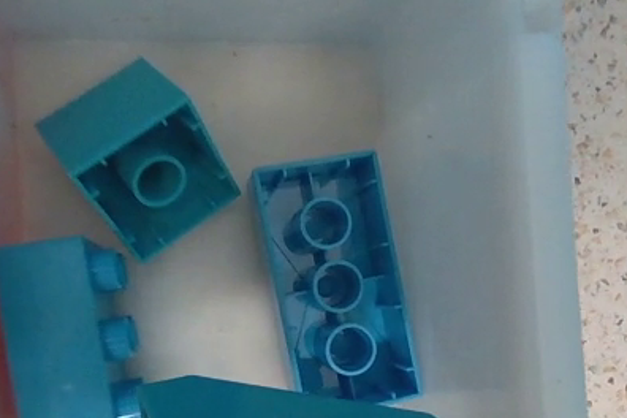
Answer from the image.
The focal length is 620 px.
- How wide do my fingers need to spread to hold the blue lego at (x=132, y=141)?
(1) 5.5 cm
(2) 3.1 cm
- 2
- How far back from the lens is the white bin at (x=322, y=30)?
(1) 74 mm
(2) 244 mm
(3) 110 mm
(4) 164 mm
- 4
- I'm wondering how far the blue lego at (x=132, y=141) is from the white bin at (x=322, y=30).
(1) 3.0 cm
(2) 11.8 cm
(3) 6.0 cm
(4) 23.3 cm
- 3
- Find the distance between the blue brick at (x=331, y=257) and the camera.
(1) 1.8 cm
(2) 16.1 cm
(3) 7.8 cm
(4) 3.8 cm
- 2
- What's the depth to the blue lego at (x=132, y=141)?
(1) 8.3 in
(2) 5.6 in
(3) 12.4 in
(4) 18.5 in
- 2
